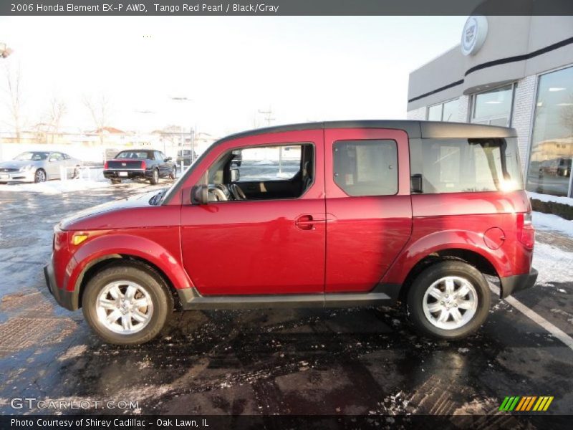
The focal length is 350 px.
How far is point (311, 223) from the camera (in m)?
3.104
